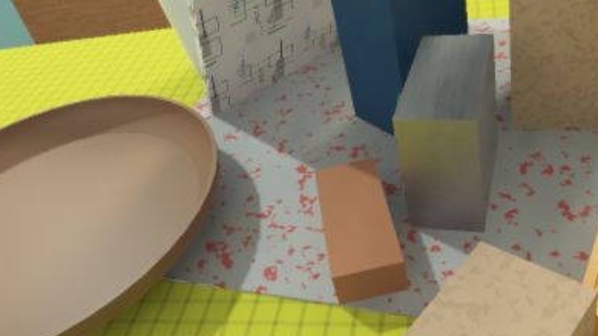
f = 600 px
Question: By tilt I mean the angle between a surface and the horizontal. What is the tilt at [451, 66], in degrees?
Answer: About 0 degrees.

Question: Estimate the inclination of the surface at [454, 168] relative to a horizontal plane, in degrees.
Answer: About 90 degrees.

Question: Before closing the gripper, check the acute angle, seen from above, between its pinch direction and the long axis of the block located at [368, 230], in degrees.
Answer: About 84 degrees.

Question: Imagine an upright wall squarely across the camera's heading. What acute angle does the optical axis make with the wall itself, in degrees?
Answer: About 53 degrees.

